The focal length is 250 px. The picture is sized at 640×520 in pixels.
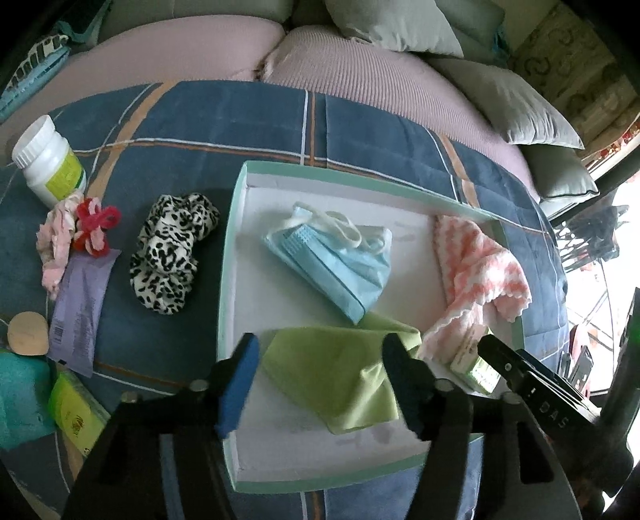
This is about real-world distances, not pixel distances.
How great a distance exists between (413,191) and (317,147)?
10.6 cm

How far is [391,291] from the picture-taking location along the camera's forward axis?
198mm

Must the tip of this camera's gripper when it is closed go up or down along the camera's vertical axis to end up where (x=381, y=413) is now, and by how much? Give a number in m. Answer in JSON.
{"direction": "down", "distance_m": 0.064}

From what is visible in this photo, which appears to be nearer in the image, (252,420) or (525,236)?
(252,420)

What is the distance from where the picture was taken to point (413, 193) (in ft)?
0.683

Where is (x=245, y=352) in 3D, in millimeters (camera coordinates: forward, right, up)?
(97, -31, -33)

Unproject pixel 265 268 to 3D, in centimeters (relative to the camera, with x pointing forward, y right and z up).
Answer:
(17.6, -3.9, 0.5)

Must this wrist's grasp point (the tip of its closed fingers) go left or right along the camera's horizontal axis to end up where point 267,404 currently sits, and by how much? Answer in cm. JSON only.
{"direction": "left", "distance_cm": 3.5}

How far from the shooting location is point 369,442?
0.515ft

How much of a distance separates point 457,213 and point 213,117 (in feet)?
0.939

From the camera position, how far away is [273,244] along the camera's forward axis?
0.164 metres

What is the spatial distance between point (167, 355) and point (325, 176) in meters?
0.182

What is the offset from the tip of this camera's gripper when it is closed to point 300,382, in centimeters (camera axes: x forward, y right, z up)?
(1.4, -1.1, -3.3)

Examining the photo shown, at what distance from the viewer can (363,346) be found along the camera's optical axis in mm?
141

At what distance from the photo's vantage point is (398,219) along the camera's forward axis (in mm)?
223

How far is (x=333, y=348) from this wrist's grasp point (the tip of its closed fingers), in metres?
0.020

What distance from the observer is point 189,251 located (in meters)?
0.143

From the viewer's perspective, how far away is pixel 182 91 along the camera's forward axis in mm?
212

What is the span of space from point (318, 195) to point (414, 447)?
238 mm

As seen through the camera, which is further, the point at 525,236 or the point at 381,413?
the point at 525,236

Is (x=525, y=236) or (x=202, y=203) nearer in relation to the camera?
(x=202, y=203)

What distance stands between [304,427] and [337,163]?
0.764 feet

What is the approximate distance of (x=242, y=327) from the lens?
16.0cm

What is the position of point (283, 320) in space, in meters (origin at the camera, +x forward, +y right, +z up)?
(0.169, -0.025, -0.032)

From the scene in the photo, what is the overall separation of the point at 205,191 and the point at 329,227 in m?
0.110
